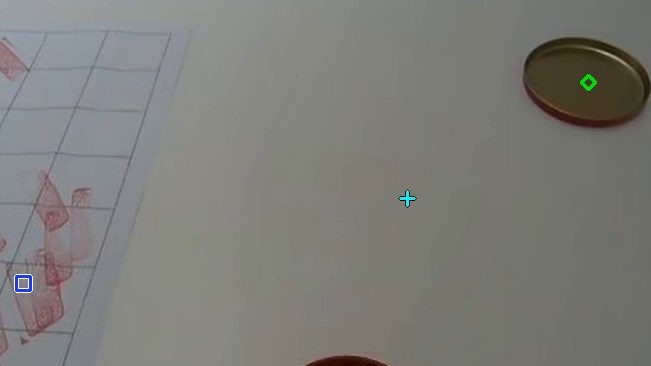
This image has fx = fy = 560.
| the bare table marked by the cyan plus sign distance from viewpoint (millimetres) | 269 |
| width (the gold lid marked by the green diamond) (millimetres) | 67 |
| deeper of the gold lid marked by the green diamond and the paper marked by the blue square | gold lid |
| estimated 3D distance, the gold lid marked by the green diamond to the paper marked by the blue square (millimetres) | 299 |
